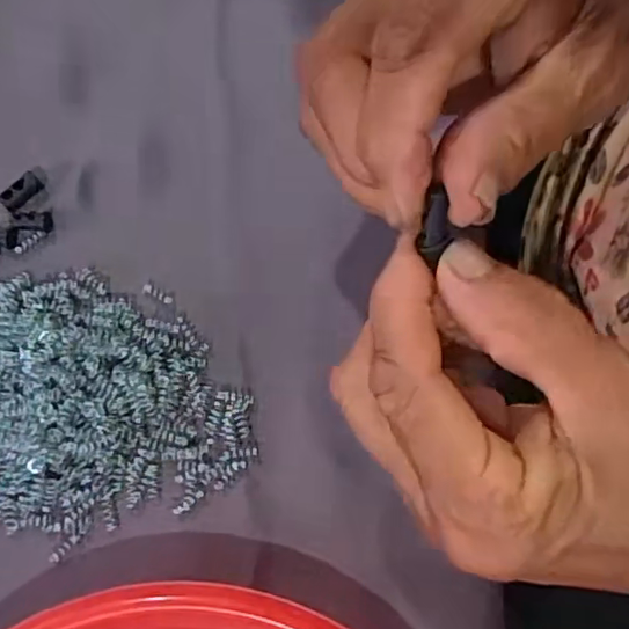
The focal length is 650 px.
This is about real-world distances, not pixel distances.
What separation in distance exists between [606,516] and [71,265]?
21.5 centimetres

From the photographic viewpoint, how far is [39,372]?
0.247 metres

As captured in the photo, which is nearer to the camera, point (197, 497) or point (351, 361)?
point (351, 361)

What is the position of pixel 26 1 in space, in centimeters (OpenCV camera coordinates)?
(-13.1, -14.2, 28.8)

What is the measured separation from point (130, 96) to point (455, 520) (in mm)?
225

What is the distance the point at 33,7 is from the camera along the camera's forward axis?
11.34 inches

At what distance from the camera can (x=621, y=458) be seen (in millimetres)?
155

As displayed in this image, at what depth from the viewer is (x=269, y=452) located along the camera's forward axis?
0.260 metres

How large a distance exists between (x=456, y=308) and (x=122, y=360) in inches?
5.73

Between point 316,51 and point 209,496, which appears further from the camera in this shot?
point 209,496

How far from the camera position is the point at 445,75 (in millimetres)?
147

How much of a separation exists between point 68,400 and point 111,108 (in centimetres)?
12.9

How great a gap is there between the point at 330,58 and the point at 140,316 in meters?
0.142

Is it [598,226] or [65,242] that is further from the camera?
[598,226]

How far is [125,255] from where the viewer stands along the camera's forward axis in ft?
0.884

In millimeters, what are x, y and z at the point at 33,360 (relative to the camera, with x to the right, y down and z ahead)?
(-111, 18, 249)

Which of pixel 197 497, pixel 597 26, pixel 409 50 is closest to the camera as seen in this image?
pixel 409 50

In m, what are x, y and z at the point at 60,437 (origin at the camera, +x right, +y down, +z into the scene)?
(-0.098, 0.047, 0.246)

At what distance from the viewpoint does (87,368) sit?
25.1 cm

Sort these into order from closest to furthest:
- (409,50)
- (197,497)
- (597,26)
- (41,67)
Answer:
(409,50) < (597,26) < (197,497) < (41,67)

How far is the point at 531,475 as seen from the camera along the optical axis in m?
0.154

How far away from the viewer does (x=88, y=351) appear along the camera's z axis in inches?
9.94

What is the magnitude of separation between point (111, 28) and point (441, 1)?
196 millimetres
